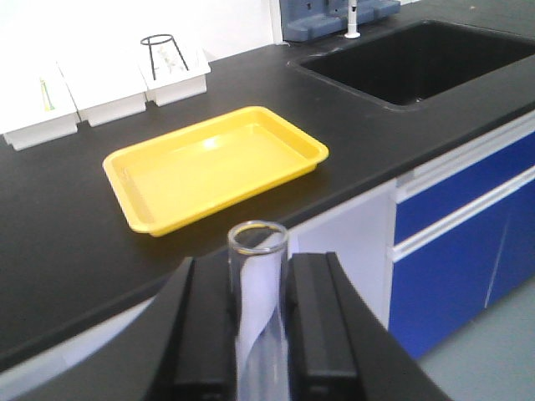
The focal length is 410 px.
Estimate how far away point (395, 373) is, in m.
0.070
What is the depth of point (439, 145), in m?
0.708
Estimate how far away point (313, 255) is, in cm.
11.5
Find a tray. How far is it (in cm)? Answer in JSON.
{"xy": [173, 179], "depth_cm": 71.9}
